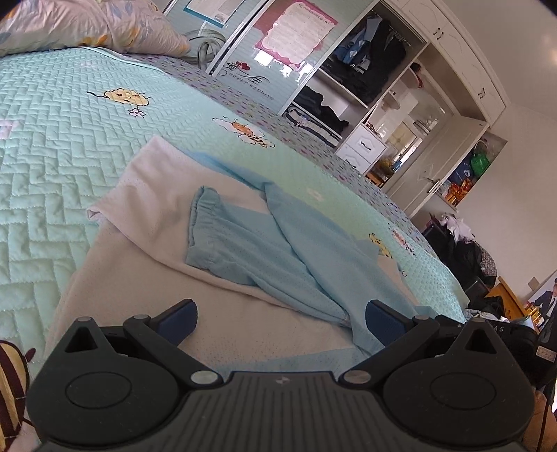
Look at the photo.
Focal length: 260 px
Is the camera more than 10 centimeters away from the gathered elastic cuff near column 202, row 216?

Yes.

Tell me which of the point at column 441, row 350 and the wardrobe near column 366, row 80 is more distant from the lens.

wardrobe near column 366, row 80

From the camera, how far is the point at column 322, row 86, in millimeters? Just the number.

2214

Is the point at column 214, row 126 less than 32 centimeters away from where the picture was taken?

No.

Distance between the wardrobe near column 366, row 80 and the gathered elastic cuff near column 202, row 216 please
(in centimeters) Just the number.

249.3

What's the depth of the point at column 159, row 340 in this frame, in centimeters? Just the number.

7.4

